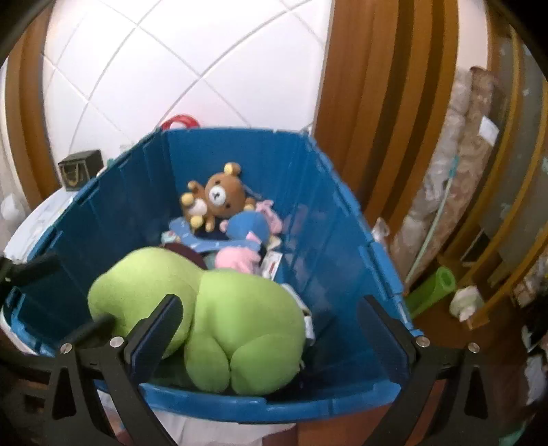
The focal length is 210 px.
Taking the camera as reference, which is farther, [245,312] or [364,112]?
[364,112]

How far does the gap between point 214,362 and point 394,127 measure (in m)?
0.755

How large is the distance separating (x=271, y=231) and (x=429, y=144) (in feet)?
2.178

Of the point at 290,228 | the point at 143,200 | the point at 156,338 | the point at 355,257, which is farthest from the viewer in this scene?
the point at 290,228

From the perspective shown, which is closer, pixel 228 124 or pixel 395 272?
pixel 395 272

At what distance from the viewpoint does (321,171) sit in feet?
1.093

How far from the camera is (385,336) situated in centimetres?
7.4

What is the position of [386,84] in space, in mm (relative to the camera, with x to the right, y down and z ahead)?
(351, -450, 455)

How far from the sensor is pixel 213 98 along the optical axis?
629 mm

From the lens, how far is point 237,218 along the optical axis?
49.8cm

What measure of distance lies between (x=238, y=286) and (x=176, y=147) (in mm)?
475

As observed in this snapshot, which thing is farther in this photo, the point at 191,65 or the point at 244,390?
the point at 191,65

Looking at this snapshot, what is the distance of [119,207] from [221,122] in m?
0.538

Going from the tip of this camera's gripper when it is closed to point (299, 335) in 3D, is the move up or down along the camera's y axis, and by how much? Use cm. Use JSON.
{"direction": "down", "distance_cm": 5.1}

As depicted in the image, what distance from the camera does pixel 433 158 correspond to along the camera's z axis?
61.3 centimetres

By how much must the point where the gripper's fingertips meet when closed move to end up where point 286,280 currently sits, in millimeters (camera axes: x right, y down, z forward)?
(35, 72, 352)

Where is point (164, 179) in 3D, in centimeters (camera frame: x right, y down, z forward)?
(-27.3, -13.6, 48.7)

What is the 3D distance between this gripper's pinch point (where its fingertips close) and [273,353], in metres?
0.058

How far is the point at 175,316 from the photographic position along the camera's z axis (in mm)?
96

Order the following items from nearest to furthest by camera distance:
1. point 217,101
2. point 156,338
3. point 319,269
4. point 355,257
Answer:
1. point 156,338
2. point 355,257
3. point 319,269
4. point 217,101

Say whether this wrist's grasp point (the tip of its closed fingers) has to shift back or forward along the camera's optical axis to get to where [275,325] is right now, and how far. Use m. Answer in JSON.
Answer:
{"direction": "forward", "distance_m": 0.029}

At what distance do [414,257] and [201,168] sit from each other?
3.370 ft

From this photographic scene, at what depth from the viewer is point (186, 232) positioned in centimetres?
46.9

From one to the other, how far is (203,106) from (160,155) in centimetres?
33.1

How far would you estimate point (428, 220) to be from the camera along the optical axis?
772 millimetres

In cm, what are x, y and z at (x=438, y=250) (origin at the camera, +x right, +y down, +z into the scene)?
(88.2, 9.4, 85.6)

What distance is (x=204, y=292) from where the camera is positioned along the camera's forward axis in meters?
0.165
